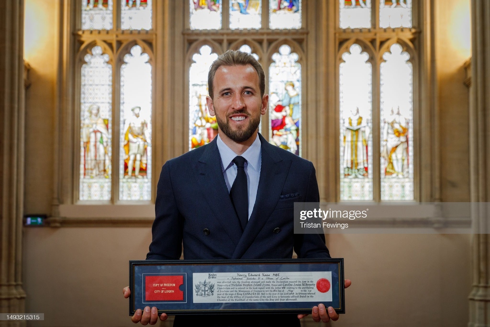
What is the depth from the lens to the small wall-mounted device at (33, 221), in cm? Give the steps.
Opposite edges: (23, 217), (46, 217)
True size across the line of sight ≈ 36.8 cm
Apparent size = 46 − 23 = 23 px
Focal length ≈ 530 px
Depth = focal length × true size / apparent size = 530 × 36.8 / 23 = 848.0 cm
